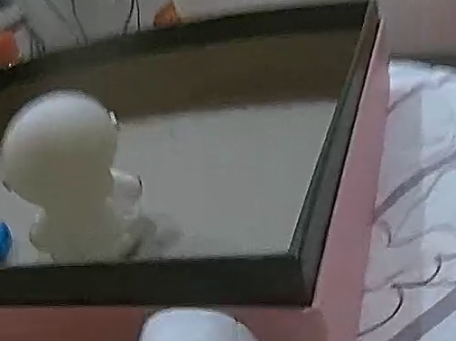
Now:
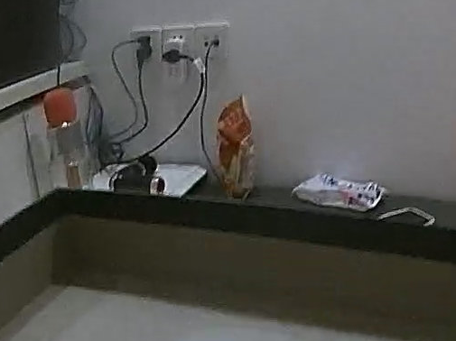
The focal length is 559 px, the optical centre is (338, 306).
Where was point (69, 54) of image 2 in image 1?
[1, 1]
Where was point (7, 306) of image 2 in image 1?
out of view
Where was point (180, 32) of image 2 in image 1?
out of view
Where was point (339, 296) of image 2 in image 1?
[228, 83]
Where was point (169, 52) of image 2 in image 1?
out of view
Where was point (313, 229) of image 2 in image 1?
[196, 35]
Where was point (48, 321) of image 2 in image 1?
out of view
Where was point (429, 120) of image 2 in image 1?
out of view
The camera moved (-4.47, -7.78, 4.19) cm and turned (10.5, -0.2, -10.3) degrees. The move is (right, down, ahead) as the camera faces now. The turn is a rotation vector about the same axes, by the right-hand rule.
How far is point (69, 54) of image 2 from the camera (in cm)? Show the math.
In image 1: (1, 1)
Lens distortion: too large to triangulate
Estimated depth ~ 114.3 cm
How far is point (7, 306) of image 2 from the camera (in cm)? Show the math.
In image 1: out of view, so can't triangulate
Estimated depth ~ 27.2 cm
